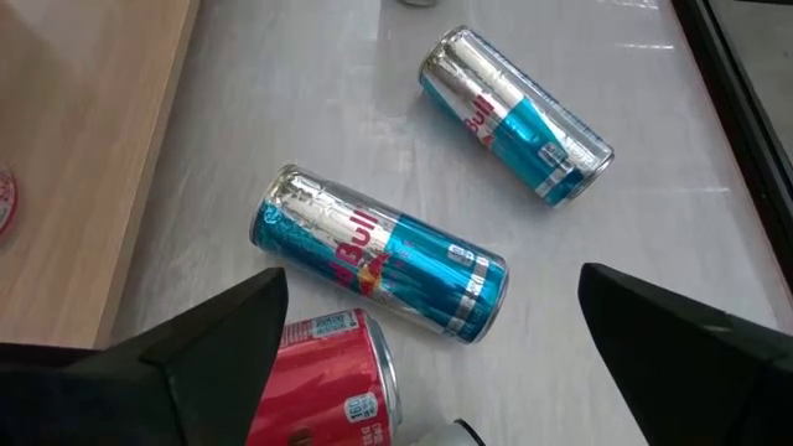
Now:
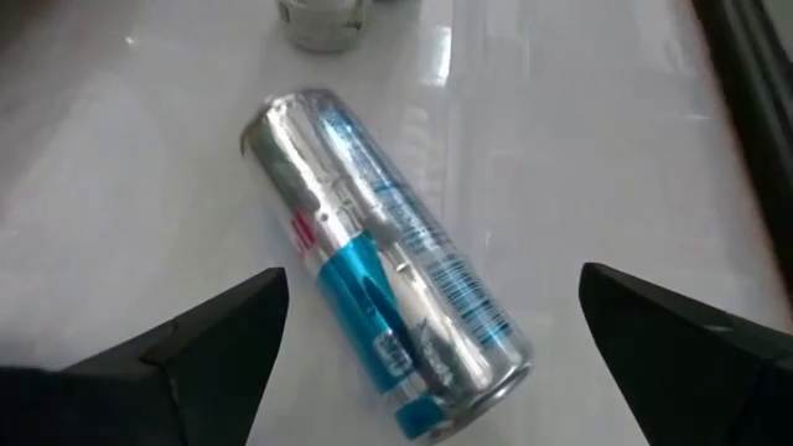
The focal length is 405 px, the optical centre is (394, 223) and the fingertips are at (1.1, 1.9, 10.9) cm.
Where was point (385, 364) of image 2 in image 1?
[542, 167]
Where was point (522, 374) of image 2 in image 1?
[611, 157]
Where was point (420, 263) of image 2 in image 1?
[551, 112]
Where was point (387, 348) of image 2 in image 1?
[544, 157]
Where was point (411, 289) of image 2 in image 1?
[552, 125]
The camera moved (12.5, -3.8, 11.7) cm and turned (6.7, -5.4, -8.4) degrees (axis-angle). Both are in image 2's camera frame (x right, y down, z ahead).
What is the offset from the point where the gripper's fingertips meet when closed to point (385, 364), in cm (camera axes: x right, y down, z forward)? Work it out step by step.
In image 1: (542, 167)
Lens distortion: small
With the camera's turn undone = (542, 167) rotated by (-6.7, 5.4, 8.4) degrees = (589, 239)
Parallax in x = 589 - 385 = 204 px
Pixels from centre = 589 - 394 = 195 px
Depth = (focal length × move right - pixels from centre × move ahead) / parallax = (405 × 12.5 - 195 × 11.7) / 204 = (5062.5 - 2281.5) / 204 = 2781 / 204 = 13.6 cm
Right of the camera = (x - centre x) × depth / focal length = (385 - 394) × 13.6 / 405 = -0.3 cm
Down from the camera = (y - centre y) × depth / focal length = (364 - 223) × 13.6 / 405 = 4.7 cm
Offset = (right, down, depth) - fingertips = (-0.3, 4.7, 13.6) - (1.1, 1.9, 10.9) = (-1.4, 2.8, 2.7) cm
Is that point where the fingertips would close? no
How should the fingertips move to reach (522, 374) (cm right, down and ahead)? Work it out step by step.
In image 1: (611, 157)
Lens distortion: small
With the camera's turn undone = (611, 157) rotated by (-6.7, 5.4, 8.4) degrees = (665, 239)
Parallax in x = 665 - 522 = 143 px
Pixels from centre = 665 - 394 = 271 px
Depth = (focal length × move right - pixels from centre × move ahead) / parallax = (405 × 12.5 - 271 × 11.7) / 143 = (5062.5 - 3170.7) / 143 = 1891.8 / 143 = 13.2 cm
Right of the camera = (x - centre x) × depth / focal length = (522 - 394) × 13.2 / 405 = 4.2 cm
Down from the camera = (y - centre y) × depth / focal length = (374 - 223) × 13.2 / 405 = 4.9 cm
Offset = (right, down, depth) - fingertips = (4.2, 4.9, 13.2) - (1.1, 1.9, 10.9) = (3.1, 3.0, 2.3) cm
Is that point where the fingertips would close? no
